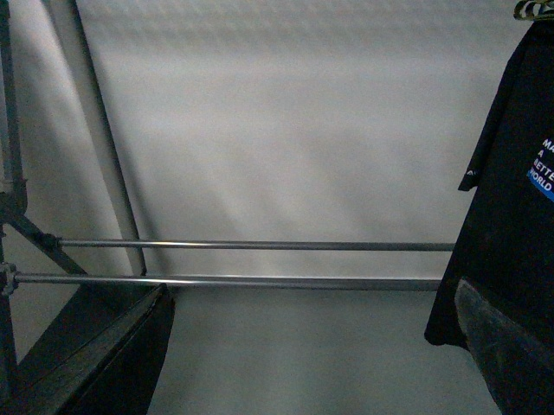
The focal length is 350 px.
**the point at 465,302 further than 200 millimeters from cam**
no

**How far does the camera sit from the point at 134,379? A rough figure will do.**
~78 millimeters

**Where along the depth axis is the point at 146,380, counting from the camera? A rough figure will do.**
~85 millimeters

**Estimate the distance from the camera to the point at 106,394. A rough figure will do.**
~68 millimeters

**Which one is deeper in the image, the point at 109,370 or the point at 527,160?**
the point at 527,160

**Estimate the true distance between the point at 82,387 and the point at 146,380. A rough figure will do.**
~24 millimeters

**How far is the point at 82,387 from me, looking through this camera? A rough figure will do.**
~63 millimeters

